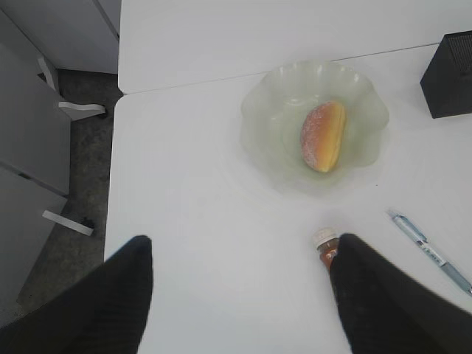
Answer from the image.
> Is the 3 in finger gap too small to fit the bread?
(a) No (b) Yes
a
> The bread won't move. To reach it, does the white cap at (x=327, y=234) go up or down in the image?
(a) up (b) down
a
> Right or left: which way would the white cap at (x=327, y=234) need to move to be horizontally centred in the frame?
(a) right (b) left
b
